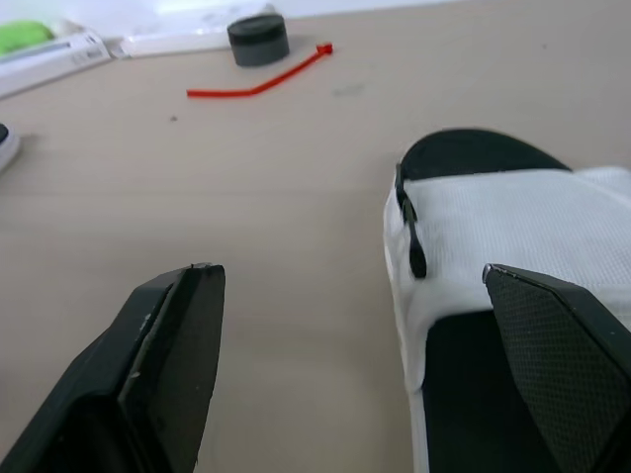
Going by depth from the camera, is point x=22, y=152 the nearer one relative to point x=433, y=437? No
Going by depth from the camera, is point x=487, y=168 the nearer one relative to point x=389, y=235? No
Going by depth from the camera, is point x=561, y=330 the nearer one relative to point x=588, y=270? Yes
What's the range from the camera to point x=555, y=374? 7.1 cm
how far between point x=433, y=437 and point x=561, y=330 5.8 cm
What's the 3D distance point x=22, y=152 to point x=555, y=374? 45.1 cm
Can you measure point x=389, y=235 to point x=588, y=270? 7.1 cm
